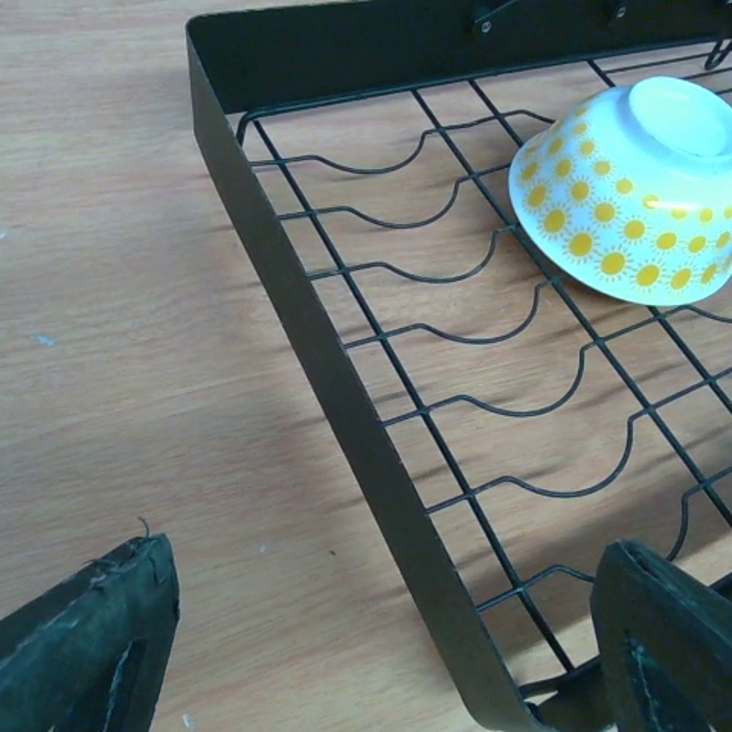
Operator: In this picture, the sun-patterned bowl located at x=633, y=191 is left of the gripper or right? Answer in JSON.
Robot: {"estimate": "right"}
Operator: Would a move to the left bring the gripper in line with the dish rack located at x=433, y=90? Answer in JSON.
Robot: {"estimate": false}
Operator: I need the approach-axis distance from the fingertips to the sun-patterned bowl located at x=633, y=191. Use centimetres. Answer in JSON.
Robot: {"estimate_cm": 18.6}
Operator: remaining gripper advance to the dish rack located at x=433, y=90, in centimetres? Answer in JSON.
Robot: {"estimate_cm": 31.1}
